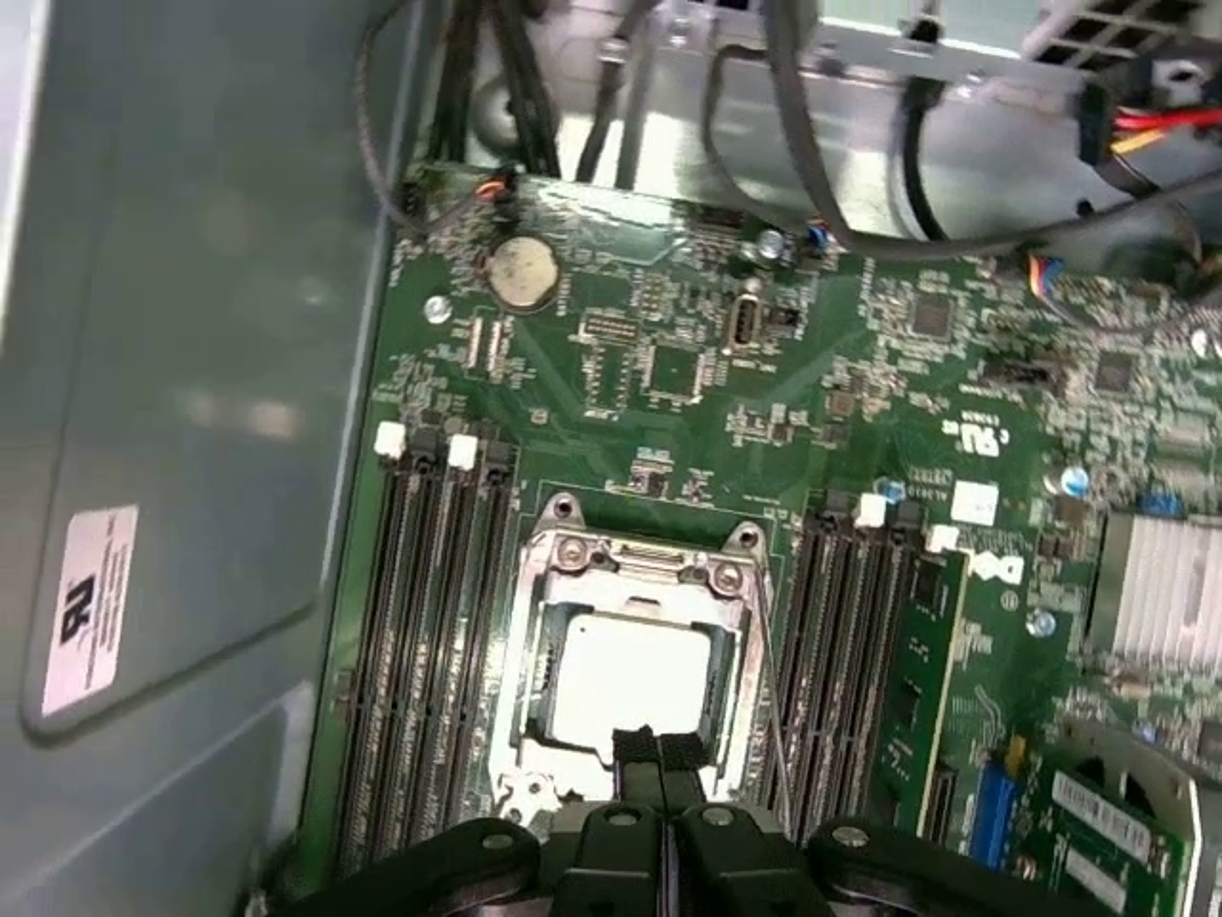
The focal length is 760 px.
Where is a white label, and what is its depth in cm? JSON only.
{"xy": [90, 597], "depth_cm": 11.5}
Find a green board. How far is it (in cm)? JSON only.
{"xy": [923, 377], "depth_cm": 22.7}
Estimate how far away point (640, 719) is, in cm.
21.9
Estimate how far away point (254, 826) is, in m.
0.21
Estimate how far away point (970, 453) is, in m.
0.23
